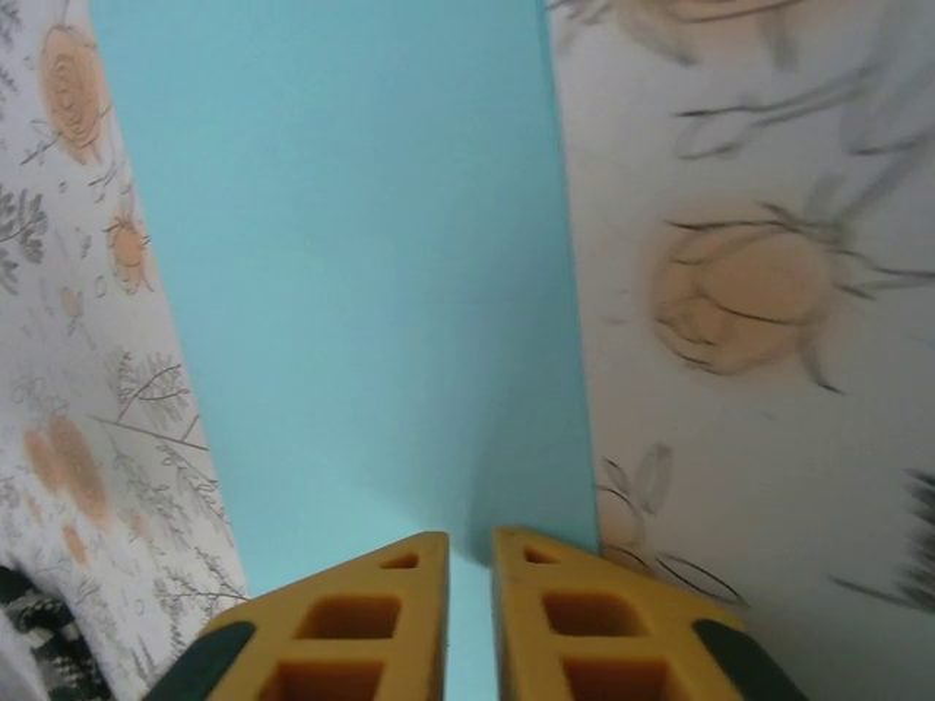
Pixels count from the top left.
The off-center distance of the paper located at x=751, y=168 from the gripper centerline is 1.1 in right.
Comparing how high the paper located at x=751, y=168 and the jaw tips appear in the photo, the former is higher.
